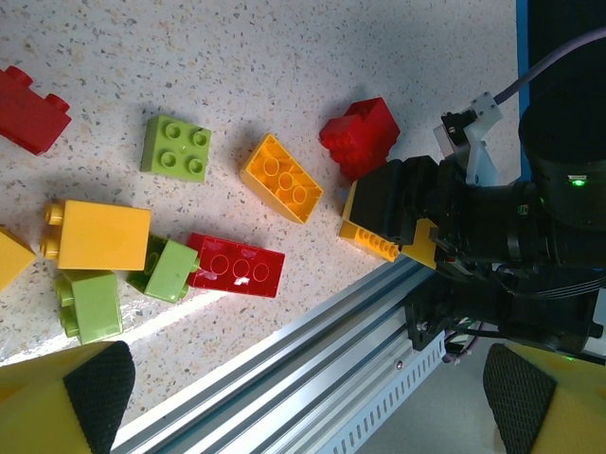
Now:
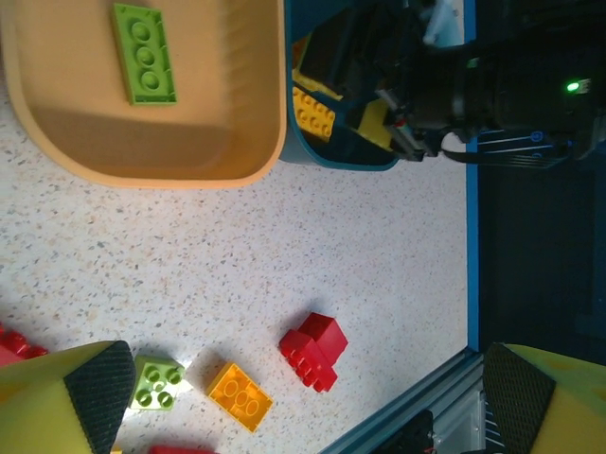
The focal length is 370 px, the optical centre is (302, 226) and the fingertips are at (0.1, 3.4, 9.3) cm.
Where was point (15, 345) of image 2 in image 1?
out of view
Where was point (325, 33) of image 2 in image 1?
out of view
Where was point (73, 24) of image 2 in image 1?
out of view
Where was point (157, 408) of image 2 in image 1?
[185, 174]
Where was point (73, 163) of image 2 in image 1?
out of view
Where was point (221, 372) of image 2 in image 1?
[256, 148]
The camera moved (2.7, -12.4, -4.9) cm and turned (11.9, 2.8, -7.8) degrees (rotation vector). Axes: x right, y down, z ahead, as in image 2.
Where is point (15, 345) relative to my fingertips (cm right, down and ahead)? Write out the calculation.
In image 1: out of view, so can't triangulate
Depth ≈ 20.0 cm
Right of the camera ≈ -15.8 cm
Down from the camera ≈ 6.5 cm
From the fingertips = (right, down, depth) − fingertips = (-15.8, 6.5, 20.0) − (0.1, 3.4, 9.3) = (-15.9, 3.1, 10.7) cm
Between the fingers? no
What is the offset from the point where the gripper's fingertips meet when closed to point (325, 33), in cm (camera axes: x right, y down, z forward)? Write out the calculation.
In image 1: out of view, so can't triangulate
Depth ≈ 26.7 cm
Right of the camera ≈ 1.6 cm
Down from the camera ≈ -14.1 cm
From the fingertips = (right, down, depth) − fingertips = (1.6, -14.1, 26.7) − (0.1, 3.4, 9.3) = (1.5, -17.5, 17.4) cm
Between the fingers? no
